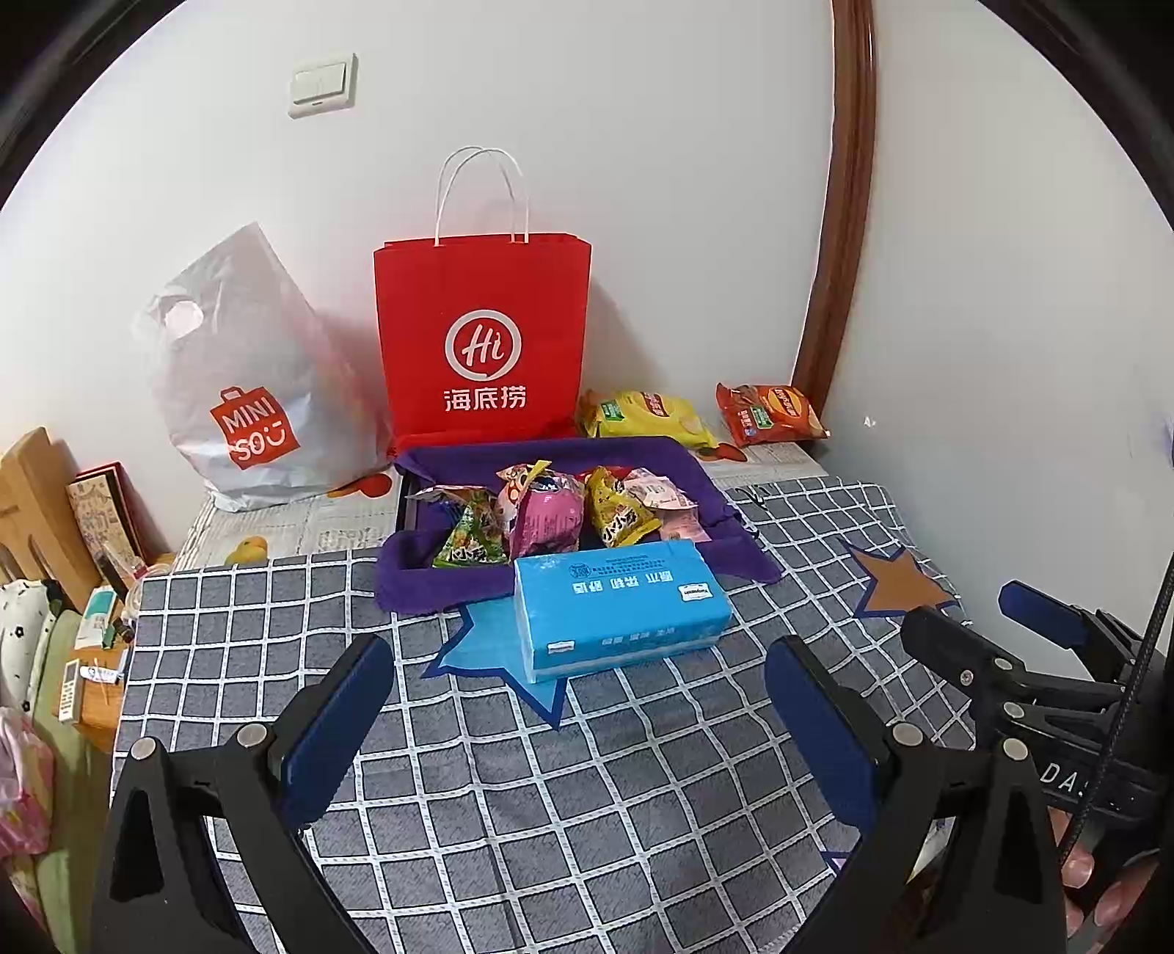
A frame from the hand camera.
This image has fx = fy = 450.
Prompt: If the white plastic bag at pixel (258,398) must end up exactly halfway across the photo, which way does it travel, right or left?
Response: right

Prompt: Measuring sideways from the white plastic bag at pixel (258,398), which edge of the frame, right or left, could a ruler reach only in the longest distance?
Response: right

